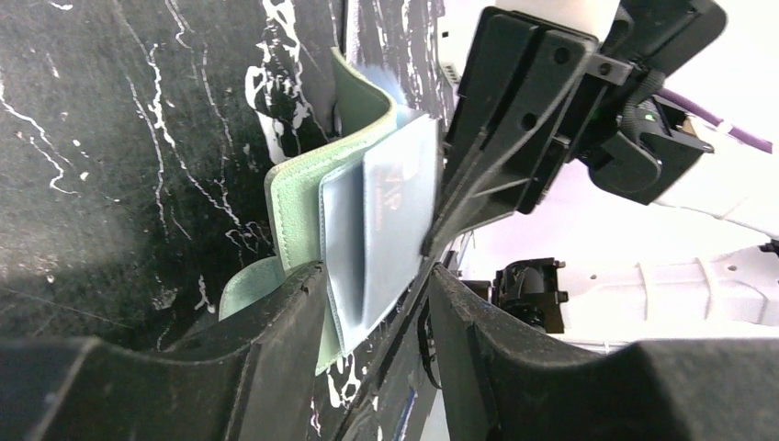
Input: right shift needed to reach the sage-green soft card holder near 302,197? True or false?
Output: false
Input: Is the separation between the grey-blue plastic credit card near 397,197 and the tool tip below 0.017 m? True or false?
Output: false
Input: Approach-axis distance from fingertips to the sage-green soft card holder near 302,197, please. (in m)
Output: 0.008 m
